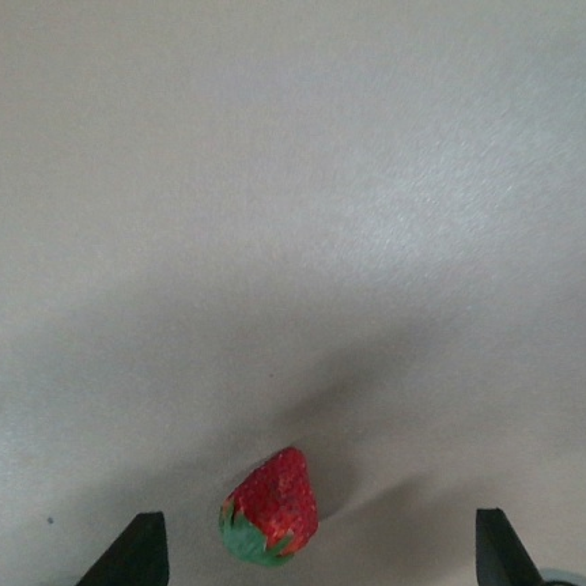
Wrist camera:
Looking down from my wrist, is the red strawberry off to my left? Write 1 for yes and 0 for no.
1
